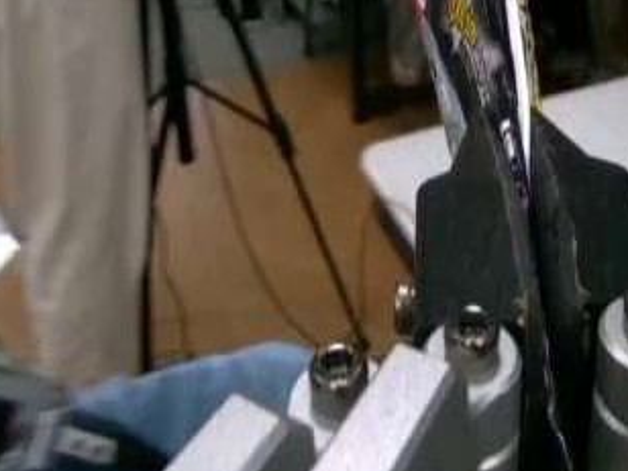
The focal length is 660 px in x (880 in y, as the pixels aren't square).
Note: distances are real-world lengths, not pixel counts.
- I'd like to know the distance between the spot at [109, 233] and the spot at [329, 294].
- 785 mm
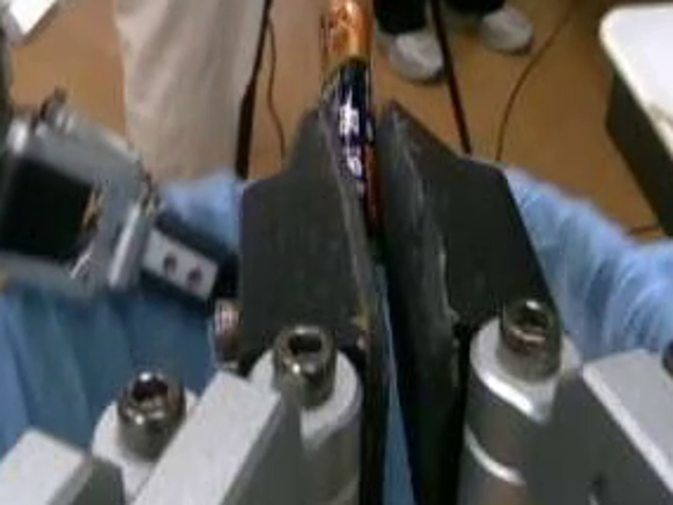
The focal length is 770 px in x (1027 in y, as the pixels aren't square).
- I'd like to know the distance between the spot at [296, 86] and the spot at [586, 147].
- 665 mm
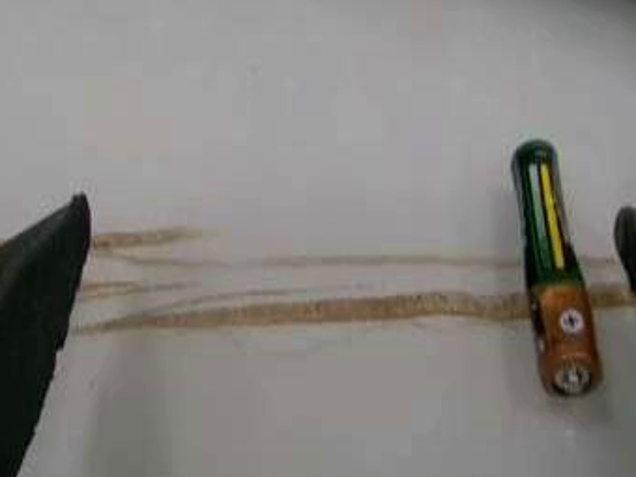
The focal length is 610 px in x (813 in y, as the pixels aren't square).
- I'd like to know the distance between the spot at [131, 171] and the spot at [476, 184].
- 84 mm
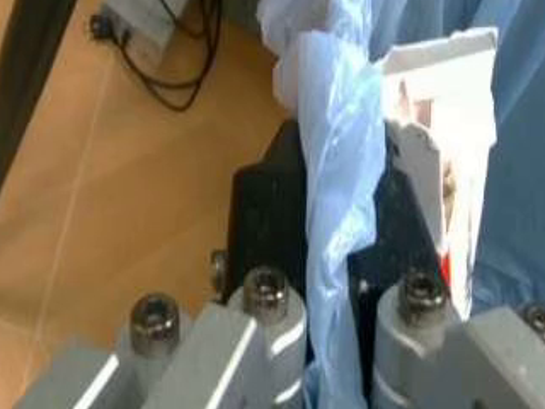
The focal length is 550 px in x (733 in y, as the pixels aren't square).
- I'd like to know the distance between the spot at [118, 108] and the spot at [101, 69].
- 68 mm
